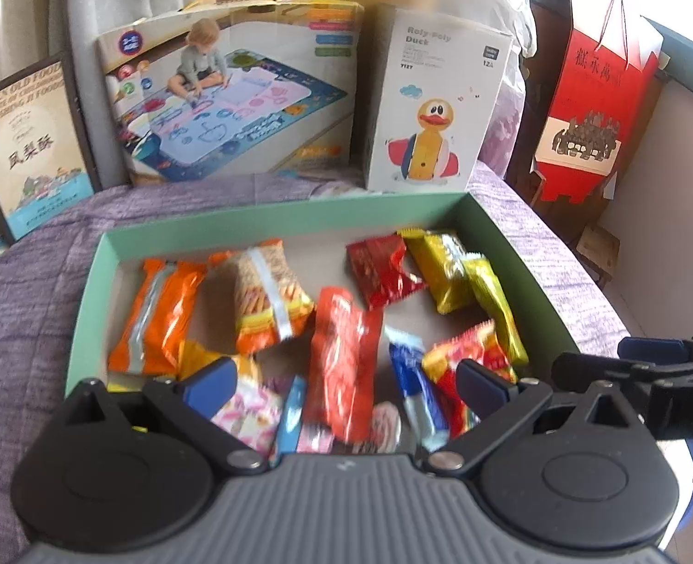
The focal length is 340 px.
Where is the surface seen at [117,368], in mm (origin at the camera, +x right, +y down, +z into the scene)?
(-187, 71, 227)

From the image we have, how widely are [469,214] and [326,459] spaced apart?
34.0 cm

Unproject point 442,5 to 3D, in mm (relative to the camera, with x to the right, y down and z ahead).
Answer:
(149, -422, 382)

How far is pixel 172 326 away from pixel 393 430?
18.5cm

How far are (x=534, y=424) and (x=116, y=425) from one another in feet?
0.347

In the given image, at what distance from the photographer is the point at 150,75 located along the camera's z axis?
0.293m

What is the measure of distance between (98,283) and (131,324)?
0.165 feet

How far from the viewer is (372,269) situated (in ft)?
1.023

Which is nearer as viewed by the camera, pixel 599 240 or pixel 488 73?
pixel 488 73

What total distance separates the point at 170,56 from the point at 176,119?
82 mm

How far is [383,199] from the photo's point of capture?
1.081 feet

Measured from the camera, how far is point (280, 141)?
416 mm

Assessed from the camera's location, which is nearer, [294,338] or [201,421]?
[201,421]

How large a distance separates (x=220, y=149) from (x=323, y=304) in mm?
274

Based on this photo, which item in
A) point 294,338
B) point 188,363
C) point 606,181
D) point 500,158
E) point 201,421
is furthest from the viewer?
point 606,181

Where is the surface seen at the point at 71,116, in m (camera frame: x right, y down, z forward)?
(-0.358, -0.213, 0.295)

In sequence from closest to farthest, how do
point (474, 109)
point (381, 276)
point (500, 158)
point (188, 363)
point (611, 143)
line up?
point (188, 363), point (381, 276), point (474, 109), point (500, 158), point (611, 143)

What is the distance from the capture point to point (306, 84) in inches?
14.26

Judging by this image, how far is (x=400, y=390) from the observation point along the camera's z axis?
0.236m

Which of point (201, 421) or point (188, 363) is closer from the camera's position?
point (201, 421)

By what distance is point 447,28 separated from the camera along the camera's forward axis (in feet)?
0.885

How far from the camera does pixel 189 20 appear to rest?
0.260 m

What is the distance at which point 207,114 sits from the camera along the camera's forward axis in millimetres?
355
